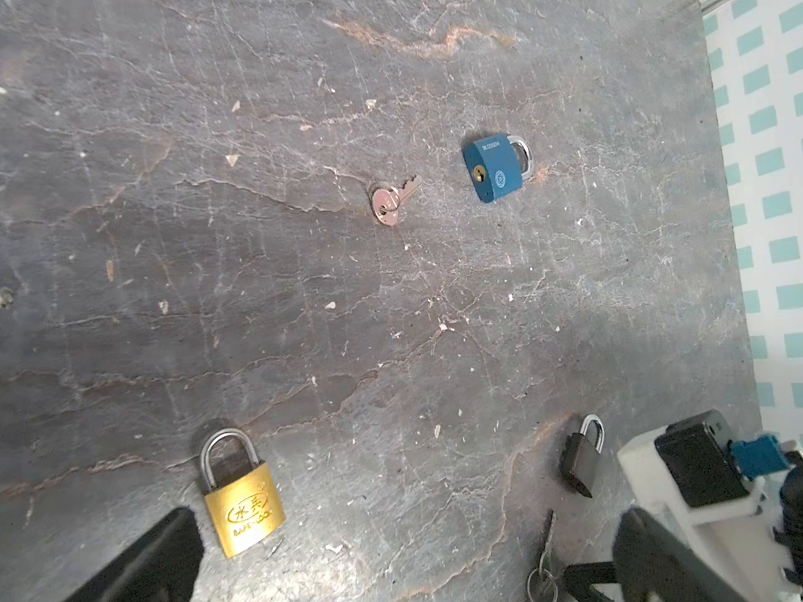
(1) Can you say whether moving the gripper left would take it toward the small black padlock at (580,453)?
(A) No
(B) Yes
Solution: A
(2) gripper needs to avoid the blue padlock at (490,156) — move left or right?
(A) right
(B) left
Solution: B
